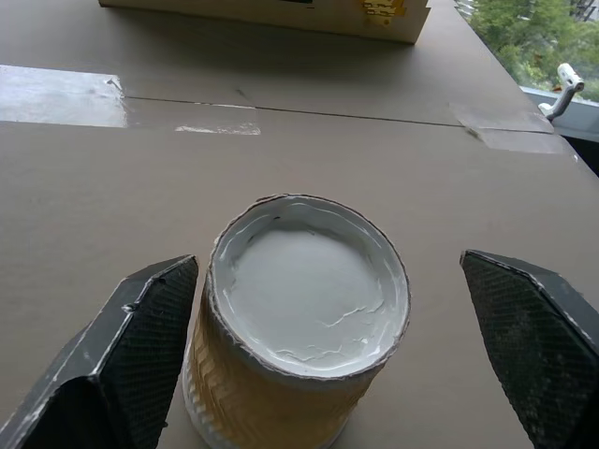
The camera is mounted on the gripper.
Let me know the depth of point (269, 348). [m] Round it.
0.08 m.
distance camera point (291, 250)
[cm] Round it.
10 cm.
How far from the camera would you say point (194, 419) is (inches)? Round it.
5 in.
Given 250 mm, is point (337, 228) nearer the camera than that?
Yep.
